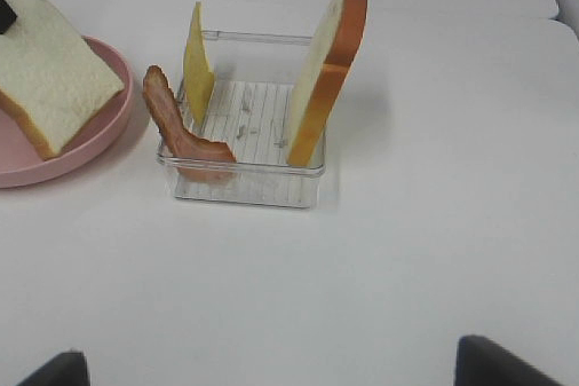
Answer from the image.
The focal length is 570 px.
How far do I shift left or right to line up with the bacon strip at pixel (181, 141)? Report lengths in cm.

5.9 to the left

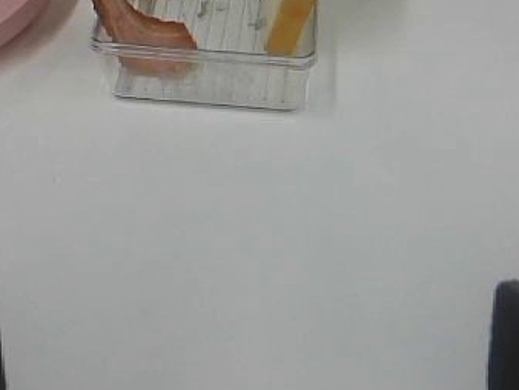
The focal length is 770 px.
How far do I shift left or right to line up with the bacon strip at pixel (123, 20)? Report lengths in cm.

5.9 to the left

